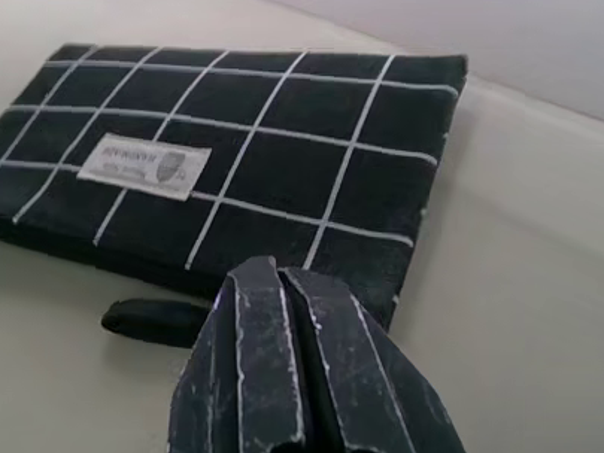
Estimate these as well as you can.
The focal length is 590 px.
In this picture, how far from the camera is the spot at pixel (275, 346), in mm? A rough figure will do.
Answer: 67 mm.
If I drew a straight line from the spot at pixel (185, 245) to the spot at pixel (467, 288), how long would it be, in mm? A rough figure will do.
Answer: 100 mm.
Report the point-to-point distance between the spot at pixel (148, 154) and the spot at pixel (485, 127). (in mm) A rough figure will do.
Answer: 141 mm.
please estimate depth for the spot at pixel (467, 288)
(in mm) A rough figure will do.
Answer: 203 mm.
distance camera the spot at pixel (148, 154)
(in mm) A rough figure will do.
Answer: 248 mm.
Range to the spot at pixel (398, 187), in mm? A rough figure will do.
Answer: 222 mm.
